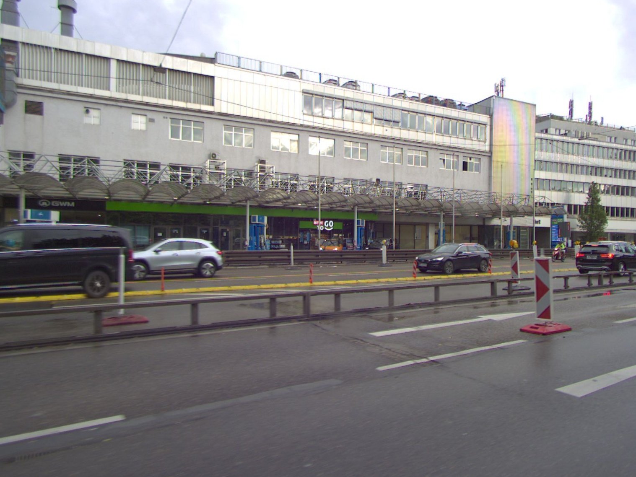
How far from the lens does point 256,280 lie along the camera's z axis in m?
15.0

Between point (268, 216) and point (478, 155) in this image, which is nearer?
point (268, 216)

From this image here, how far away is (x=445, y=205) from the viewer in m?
37.7

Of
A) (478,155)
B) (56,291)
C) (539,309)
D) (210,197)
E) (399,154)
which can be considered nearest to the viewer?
(539,309)

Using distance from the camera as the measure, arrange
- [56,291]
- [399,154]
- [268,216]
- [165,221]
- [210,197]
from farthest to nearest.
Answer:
[399,154], [268,216], [165,221], [210,197], [56,291]

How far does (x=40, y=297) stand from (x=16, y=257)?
4.75ft

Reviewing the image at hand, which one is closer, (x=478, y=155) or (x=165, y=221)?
(x=165, y=221)

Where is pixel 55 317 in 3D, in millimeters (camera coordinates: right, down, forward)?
(-7178, 2087, 11182)

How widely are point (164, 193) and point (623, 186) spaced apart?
7847 centimetres

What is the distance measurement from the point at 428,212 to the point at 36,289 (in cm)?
4248

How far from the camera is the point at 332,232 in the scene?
50149mm

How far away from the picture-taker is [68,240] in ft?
37.6

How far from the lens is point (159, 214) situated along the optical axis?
117 feet

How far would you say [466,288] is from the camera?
13.3 m

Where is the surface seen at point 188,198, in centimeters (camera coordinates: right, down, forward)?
(-1085, -325, 3439)

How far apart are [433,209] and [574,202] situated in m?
36.9

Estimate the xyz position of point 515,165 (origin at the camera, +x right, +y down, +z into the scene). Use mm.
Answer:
(25850, -9209, 54643)

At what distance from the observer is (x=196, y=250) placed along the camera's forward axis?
55.7ft

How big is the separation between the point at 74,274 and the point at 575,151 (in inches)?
3211

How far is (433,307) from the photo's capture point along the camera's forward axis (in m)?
9.45

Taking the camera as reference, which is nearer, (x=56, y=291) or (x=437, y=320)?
(x=437, y=320)

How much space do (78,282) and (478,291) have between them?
11.7 m

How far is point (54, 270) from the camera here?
11227mm
